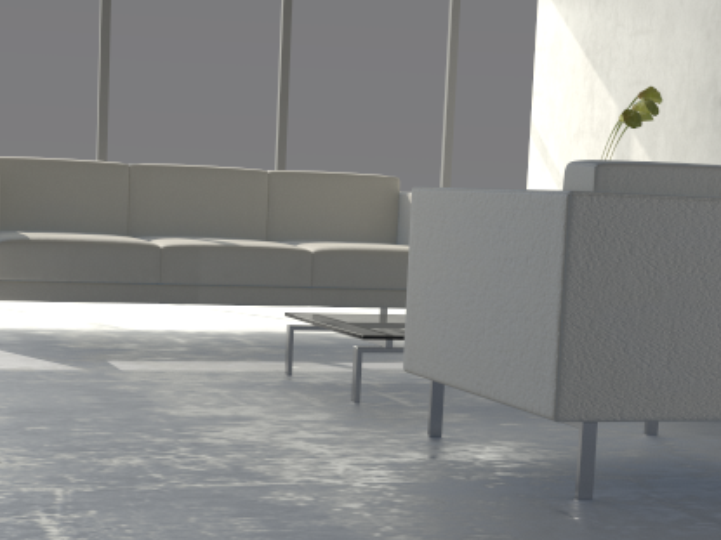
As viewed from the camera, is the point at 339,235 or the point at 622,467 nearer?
the point at 622,467

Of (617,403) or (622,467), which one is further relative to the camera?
(622,467)

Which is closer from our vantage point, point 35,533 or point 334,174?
point 35,533

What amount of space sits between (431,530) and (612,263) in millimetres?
660

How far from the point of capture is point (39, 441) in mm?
3353

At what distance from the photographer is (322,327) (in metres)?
4.53

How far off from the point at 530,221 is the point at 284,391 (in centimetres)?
153

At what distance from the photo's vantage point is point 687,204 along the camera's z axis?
2.99 metres

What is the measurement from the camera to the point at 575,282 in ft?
9.58

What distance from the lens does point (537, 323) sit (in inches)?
118

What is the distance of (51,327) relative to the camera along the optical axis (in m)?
6.05

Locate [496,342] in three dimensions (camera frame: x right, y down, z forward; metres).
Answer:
(0.28, 0.15, 3.18)

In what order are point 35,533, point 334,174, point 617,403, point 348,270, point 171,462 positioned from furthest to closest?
point 334,174 → point 348,270 → point 171,462 → point 617,403 → point 35,533

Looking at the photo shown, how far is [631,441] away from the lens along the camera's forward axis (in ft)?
12.3

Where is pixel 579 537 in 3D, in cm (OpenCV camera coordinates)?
(38, 46, 263)

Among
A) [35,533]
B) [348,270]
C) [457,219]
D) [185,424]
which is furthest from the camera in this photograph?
[348,270]

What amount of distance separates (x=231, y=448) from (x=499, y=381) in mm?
633

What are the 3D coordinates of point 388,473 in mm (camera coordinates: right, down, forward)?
(57, 421, 3169)

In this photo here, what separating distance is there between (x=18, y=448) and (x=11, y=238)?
2190 millimetres

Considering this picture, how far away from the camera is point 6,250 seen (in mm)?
5306

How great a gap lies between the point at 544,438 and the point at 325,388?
96 centimetres

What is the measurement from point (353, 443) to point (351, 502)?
69cm

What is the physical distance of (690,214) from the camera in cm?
300
